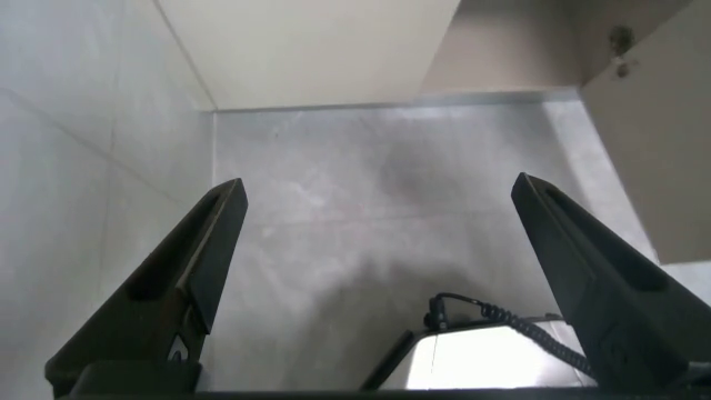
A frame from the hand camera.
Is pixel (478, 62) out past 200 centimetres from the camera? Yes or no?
no
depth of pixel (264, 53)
53 centimetres
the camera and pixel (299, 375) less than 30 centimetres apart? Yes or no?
no
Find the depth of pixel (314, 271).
75 centimetres
